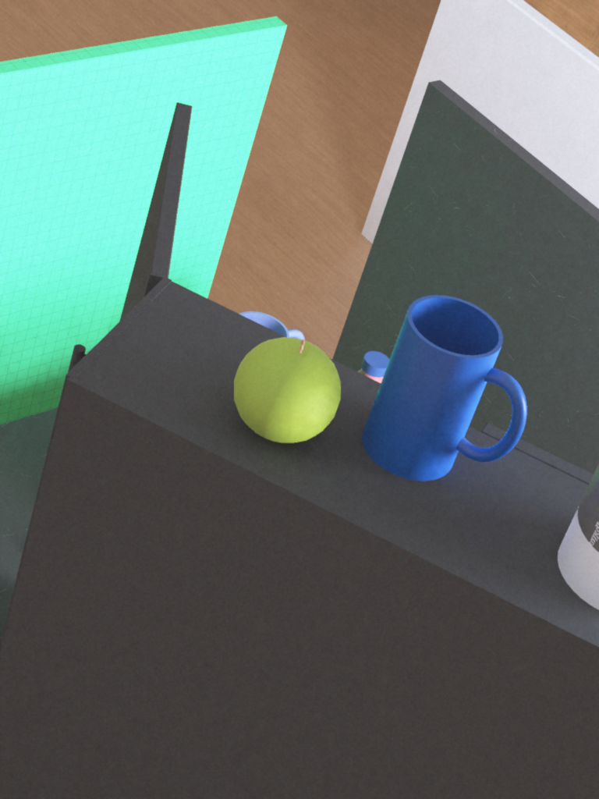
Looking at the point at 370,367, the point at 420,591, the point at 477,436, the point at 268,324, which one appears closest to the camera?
the point at 420,591

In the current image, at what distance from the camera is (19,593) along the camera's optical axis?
4.897 feet

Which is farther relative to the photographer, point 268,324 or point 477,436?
point 268,324

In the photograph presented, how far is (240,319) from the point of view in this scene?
4.836 feet

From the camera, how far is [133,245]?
2.436 meters

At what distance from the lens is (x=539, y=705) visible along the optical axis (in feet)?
4.414

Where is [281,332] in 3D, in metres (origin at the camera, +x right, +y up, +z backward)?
(-0.022, 0.081, -2.425)

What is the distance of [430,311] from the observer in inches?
53.90

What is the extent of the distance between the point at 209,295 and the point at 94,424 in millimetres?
2764

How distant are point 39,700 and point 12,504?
0.649 metres

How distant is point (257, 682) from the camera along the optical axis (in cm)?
144.0

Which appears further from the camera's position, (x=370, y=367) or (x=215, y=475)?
(x=370, y=367)

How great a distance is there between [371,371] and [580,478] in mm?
793

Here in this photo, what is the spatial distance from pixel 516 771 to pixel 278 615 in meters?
0.196

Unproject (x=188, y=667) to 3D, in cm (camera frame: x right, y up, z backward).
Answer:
(-8.1, -19.5, -146.1)

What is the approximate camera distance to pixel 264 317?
2430 mm

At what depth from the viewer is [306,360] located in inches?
52.87

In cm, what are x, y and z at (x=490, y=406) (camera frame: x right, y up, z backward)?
(23.3, -0.9, -245.6)

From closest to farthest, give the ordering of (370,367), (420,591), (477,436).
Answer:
(420,591), (477,436), (370,367)

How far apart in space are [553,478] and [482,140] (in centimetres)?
99.9

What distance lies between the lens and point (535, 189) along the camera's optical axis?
91.04 inches

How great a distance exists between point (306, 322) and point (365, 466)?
2.776 m
